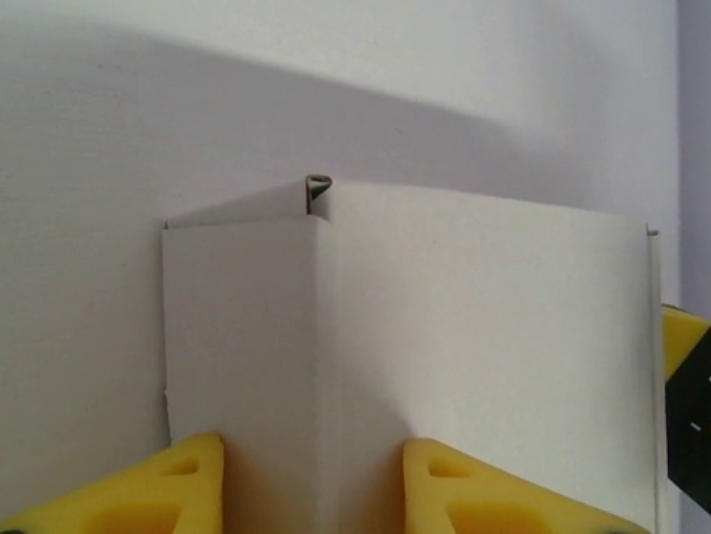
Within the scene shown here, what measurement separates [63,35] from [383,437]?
0.085 m

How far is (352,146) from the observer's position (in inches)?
6.45

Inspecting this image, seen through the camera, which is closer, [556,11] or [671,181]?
[556,11]

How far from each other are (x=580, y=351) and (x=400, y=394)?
8.0cm

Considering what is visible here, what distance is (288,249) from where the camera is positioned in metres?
0.081

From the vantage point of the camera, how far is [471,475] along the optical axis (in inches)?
3.15

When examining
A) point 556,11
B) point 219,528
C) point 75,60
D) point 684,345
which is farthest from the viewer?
point 556,11

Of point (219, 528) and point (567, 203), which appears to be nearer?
point (219, 528)

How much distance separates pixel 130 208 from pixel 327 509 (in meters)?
0.065

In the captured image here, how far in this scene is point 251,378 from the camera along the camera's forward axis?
8.7 cm

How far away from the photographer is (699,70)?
0.615 m

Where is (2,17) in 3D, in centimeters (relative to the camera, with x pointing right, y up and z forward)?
(-5.6, 4.0, 8.7)

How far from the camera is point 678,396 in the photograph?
26.4 cm

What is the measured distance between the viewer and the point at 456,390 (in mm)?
105

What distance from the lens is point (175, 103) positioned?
115 mm

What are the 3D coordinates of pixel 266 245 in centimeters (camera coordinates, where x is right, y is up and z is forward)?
(-1.3, 0.3, 8.4)

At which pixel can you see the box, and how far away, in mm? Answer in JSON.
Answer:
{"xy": [495, 328], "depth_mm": 116}

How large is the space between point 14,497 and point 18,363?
0.022 metres
